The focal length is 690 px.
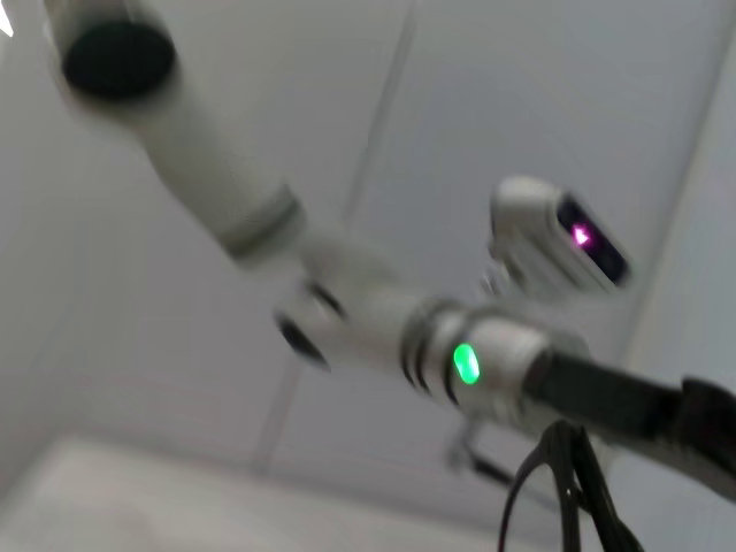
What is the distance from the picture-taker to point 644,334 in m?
0.79

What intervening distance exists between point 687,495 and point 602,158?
1.214ft

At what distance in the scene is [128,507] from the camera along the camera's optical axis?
0.55 metres

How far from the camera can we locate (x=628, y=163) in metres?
0.81

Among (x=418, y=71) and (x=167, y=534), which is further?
(x=418, y=71)

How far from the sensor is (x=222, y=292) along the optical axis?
708mm

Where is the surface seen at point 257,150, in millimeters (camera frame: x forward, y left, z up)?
(706, 120, 129)

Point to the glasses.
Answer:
(566, 489)

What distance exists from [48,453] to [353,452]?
30.1 centimetres

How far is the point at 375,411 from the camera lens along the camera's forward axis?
759 millimetres

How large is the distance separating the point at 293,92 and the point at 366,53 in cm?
8.7

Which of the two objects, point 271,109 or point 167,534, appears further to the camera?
point 271,109

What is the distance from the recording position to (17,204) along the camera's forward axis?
65.4cm

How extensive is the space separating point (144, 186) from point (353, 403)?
12.18 inches

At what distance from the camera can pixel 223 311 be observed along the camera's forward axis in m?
0.71

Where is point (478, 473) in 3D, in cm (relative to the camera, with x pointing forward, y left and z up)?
(79.4, -11.7, -22.2)

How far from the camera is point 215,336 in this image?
70.9 cm
